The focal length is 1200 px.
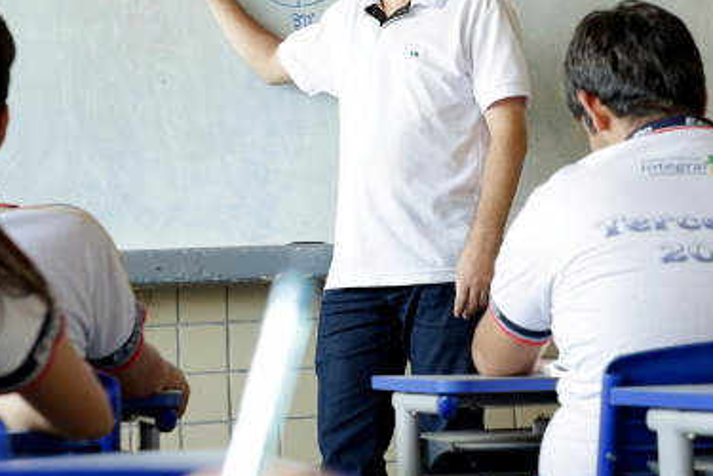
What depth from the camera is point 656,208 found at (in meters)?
2.02

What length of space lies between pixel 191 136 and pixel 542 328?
1.58 meters

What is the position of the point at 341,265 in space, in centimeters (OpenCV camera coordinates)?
(-4, 7, 325)

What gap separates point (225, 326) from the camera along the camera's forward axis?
11.7 feet

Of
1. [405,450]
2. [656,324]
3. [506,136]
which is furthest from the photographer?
[506,136]

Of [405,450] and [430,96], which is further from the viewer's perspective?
[430,96]

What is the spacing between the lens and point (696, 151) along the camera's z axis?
81.8 inches

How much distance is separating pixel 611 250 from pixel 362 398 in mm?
1361

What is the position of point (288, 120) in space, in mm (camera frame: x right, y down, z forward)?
(-205, -350, 3593)

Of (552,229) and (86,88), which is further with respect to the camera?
(86,88)

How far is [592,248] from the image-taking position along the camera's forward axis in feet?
6.74

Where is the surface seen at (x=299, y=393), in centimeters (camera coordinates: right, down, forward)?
(-17, 47, 361)

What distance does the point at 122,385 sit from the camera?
2.04 m

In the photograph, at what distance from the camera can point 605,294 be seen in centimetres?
204

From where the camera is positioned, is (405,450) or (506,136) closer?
(405,450)

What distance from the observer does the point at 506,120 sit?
3.15 meters

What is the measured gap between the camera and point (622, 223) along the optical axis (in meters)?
2.03

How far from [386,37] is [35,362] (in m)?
2.09

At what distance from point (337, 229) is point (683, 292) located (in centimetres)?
145

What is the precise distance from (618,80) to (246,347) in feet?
5.33

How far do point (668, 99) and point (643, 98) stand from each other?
1.8 inches

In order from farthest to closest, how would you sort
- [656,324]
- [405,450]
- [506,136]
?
[506,136] > [405,450] > [656,324]

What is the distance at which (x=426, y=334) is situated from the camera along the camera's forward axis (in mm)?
3124
